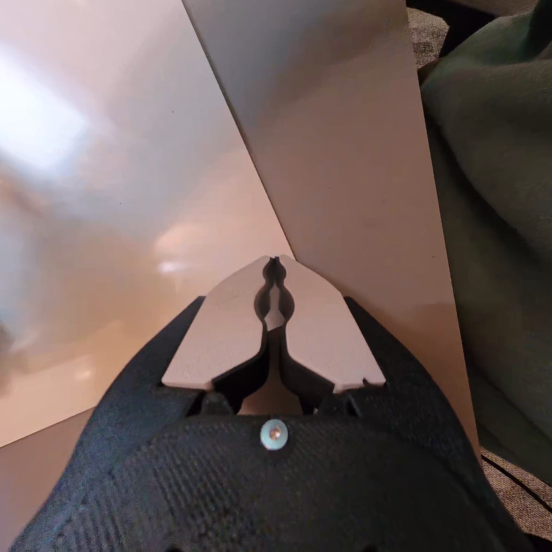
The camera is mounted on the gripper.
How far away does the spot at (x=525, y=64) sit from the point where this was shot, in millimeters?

119 mm.

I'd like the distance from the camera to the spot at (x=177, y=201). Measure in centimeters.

15.3 cm.

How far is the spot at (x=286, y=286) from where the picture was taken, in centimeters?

10.2 cm.

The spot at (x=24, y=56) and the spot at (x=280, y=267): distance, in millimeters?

238 mm.

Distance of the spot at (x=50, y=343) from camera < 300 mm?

Yes.

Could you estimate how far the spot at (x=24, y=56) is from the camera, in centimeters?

16.3 cm.

